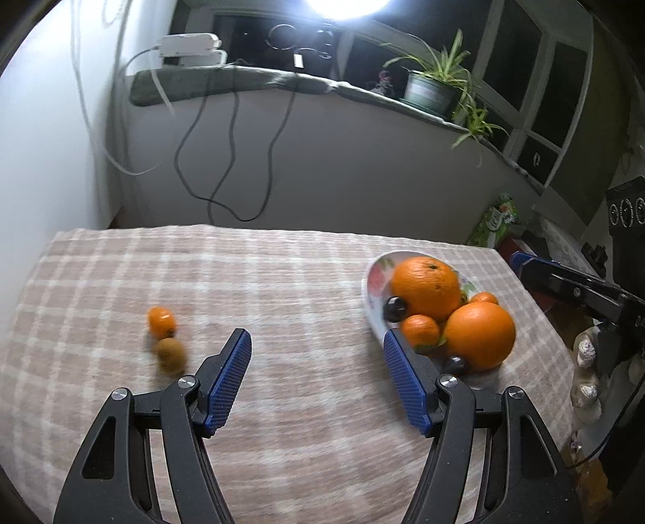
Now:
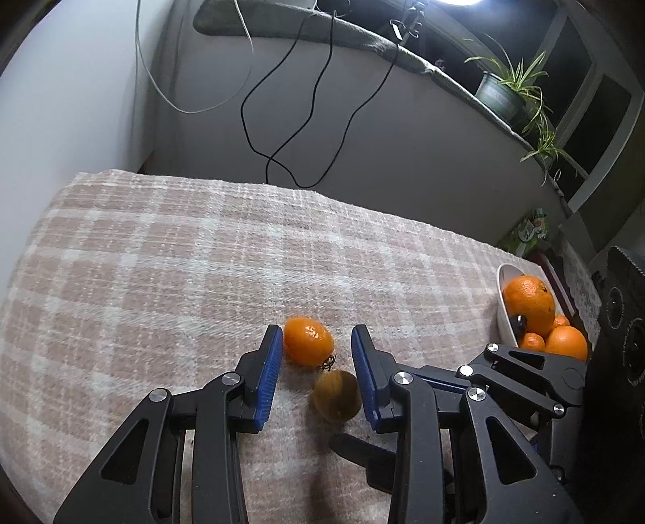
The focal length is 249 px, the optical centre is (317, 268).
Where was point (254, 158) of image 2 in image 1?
[198, 202]
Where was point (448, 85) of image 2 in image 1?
[358, 95]
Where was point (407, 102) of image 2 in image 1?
[320, 123]
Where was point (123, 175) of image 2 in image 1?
[83, 232]
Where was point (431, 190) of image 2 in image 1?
[372, 200]
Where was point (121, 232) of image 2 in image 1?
[79, 268]
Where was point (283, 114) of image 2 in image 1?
[212, 161]
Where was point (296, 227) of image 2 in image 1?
[180, 252]
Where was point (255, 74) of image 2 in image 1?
[183, 132]
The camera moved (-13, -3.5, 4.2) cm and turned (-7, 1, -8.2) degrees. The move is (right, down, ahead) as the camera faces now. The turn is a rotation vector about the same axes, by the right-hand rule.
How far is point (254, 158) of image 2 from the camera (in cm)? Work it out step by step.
Match in image 1: (198, 202)
Lens distortion: too large to triangulate
Depth ≈ 44.5 cm
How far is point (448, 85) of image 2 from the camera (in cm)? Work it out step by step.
Match in image 1: (358, 95)
Lens distortion: too large to triangulate
Depth ≈ 34.9 cm
